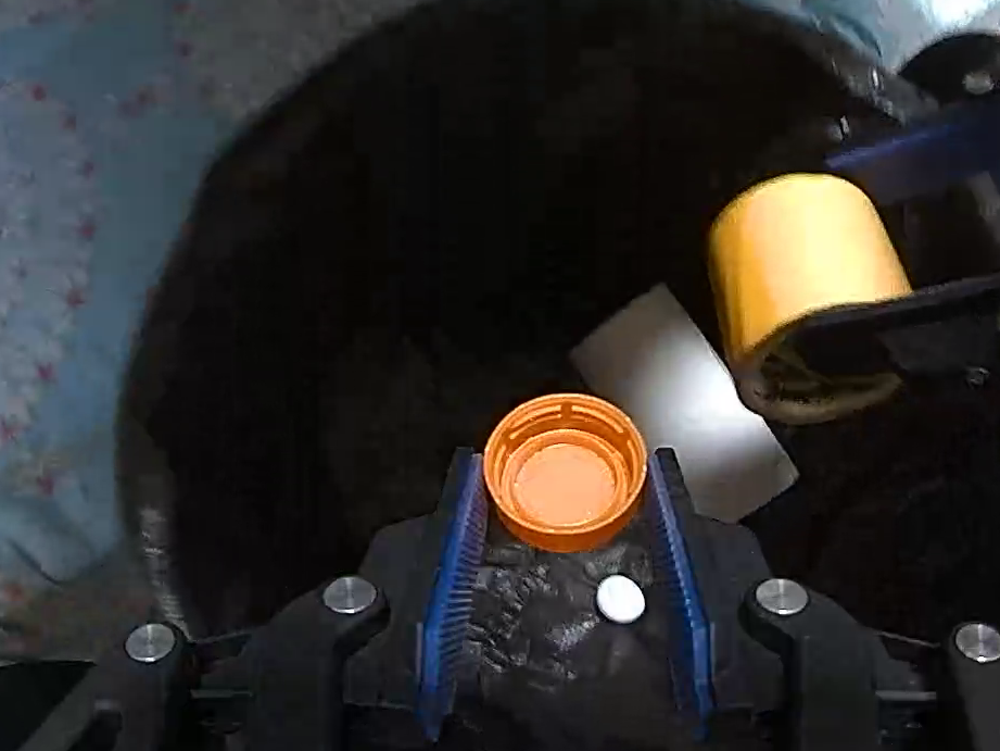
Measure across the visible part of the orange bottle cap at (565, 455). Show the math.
Real span ≈ 3.0 cm
Edge pixels: (565, 393), (565, 552)
Span in pixels = 552 - 393 = 159 px
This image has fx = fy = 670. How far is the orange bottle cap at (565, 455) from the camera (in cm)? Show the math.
Distance = focal length × real span / span in pixels = 670 × 3.0 / 159 = 12.6 cm
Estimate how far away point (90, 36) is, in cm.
31.5
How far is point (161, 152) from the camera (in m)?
0.30
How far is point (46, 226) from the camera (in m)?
0.27
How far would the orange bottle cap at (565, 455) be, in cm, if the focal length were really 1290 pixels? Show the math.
Distance = focal length × real span / span in pixels = 1290 × 3.0 / 159 = 24.3 cm
